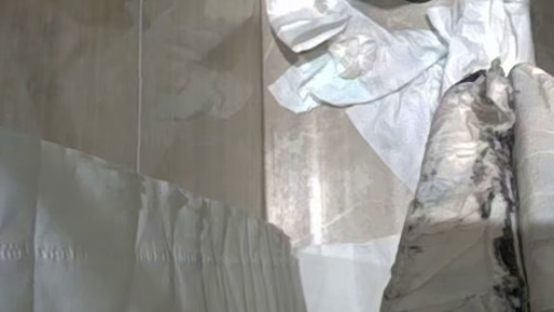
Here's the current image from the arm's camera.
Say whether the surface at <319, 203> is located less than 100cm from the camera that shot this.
Yes
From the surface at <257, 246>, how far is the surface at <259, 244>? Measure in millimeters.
8mm
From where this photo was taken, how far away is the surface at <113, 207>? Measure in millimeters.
203mm
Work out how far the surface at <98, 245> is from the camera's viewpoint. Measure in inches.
7.6in
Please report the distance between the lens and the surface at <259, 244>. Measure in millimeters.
384mm
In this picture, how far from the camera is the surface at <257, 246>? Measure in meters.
0.377m
